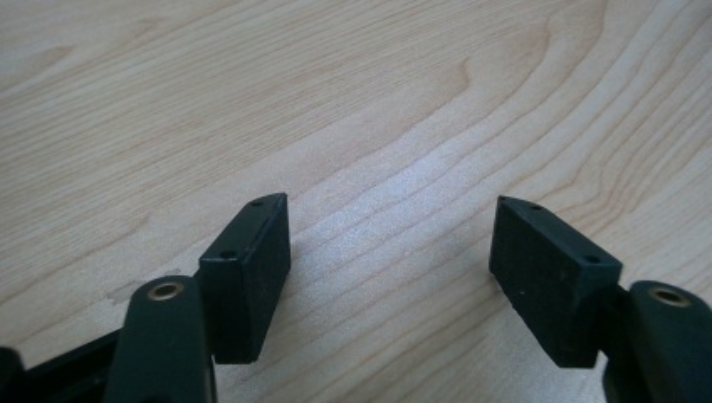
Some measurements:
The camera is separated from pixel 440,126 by 5.3 inches.
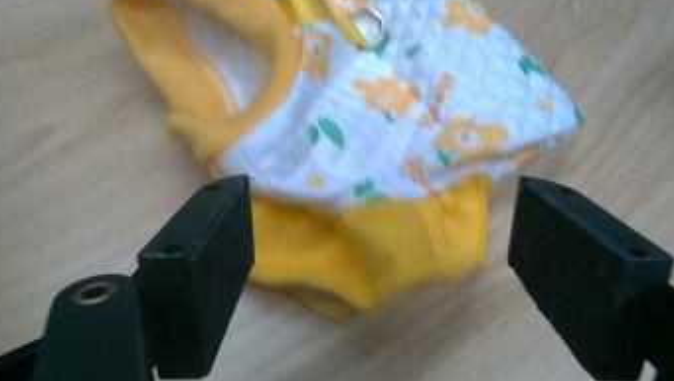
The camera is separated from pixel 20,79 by 8.0 inches.
